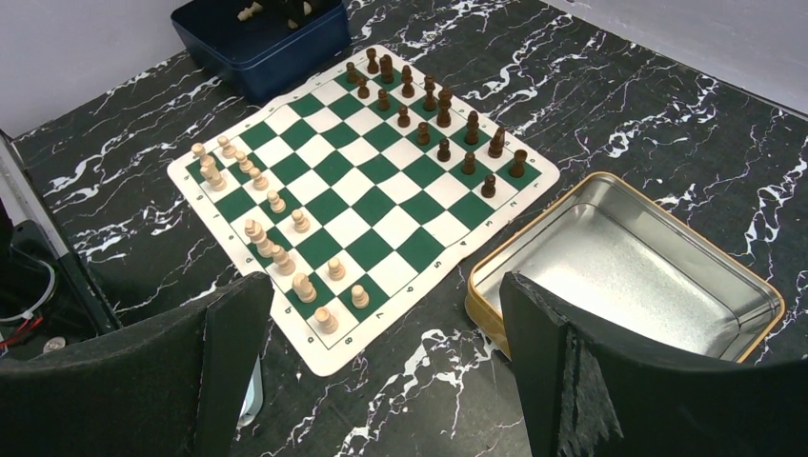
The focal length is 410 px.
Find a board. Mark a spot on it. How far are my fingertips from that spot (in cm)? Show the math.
Where the fingertips would meet: pixel (382, 281), depth ≈ 14.9 cm
Board: pixel (372, 205), depth ≈ 44.9 cm
Ahead = object depth - fingertip depth = 44.9 - 14.9 = 30.0 cm
Right of the fingertips ≈ -2.8 cm
Down from the fingertips ≈ -4.7 cm
Total distance = sqrt(ahead^2 + right^2 + down^2) = sqrt(30.0^2 + (-2.8)^2 + (-4.7)^2) = 30.5 cm
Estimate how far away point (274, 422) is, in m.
0.345
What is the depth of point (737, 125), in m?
0.482
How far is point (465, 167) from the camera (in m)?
0.459
